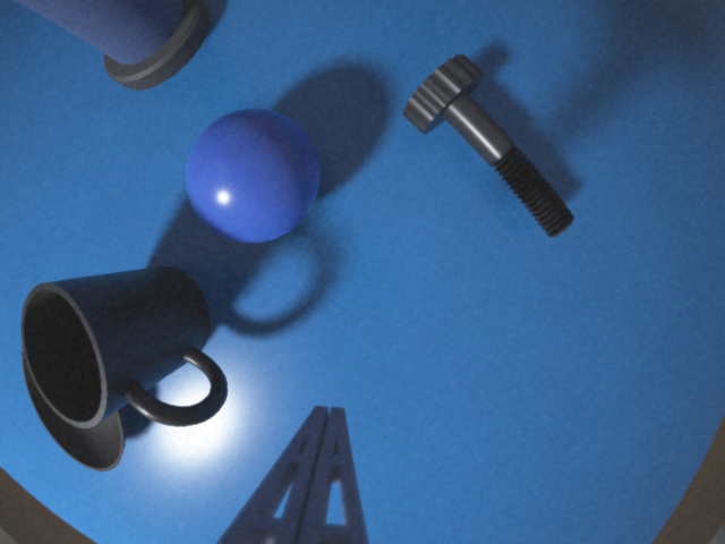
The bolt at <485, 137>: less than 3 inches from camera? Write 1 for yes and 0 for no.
0
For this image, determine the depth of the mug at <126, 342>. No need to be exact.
4 inches
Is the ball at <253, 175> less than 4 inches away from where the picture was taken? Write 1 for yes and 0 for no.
0
